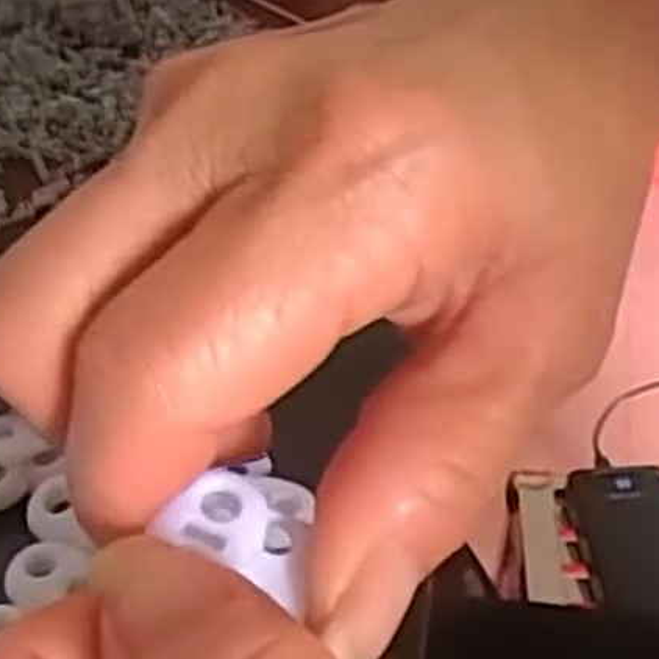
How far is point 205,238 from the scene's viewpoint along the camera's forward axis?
15.1cm

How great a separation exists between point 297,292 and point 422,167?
0.023 m

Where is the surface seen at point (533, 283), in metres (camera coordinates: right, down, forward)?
(0.030, -0.007, 0.168)

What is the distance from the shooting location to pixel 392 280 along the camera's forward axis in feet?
0.498

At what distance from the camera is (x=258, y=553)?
15.9cm

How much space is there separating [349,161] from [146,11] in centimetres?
27.3

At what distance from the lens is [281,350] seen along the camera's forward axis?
14.9 cm

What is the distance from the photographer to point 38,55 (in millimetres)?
377

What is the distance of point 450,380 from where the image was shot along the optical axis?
0.166m

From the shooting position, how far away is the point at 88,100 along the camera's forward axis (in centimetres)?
35.9

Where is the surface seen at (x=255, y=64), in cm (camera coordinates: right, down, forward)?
(-1.1, -3.8, 16.3)

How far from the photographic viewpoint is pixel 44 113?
35.6 centimetres

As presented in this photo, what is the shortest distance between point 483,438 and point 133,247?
0.178ft

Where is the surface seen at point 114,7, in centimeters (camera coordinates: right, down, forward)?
(-7.4, -11.1, 39.4)

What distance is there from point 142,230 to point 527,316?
0.056m

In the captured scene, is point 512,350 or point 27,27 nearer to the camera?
point 512,350

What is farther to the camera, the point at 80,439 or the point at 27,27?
the point at 27,27

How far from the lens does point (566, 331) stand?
0.167 m

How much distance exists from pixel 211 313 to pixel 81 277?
0.023m
